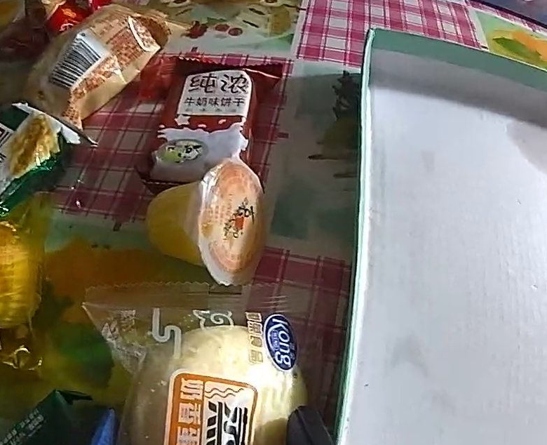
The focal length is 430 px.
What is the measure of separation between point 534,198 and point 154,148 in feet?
0.602

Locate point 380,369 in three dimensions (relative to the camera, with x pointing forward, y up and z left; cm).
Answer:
(14.9, -5.2, -4.1)

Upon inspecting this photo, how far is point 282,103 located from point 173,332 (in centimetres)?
14.4

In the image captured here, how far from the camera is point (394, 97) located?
0.729ft

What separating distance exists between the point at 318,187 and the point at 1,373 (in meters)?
0.163

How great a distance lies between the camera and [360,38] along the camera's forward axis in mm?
256

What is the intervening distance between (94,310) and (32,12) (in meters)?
0.237

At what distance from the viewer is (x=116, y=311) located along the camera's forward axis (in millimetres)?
134

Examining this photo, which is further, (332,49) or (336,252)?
(332,49)

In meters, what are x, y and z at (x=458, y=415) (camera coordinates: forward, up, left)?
(0.139, -0.068, -0.072)

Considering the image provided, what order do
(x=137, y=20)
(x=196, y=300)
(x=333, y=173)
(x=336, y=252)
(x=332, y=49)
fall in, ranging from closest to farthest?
(x=196, y=300)
(x=336, y=252)
(x=333, y=173)
(x=137, y=20)
(x=332, y=49)

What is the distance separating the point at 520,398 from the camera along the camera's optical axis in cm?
14.2

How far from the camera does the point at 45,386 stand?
14.7 centimetres

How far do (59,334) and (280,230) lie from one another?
0.104 metres

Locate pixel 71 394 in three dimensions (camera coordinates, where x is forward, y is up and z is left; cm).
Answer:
(13.3, -6.0, 7.2)

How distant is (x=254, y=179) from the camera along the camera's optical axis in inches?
6.74

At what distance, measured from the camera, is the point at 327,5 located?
0.279 metres

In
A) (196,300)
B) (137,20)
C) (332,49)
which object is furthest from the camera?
(332,49)

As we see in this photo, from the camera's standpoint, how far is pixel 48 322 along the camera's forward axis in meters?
0.162

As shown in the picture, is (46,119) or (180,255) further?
(46,119)

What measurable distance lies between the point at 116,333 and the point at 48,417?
39 mm

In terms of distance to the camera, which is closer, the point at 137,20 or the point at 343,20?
the point at 137,20

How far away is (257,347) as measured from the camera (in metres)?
0.124
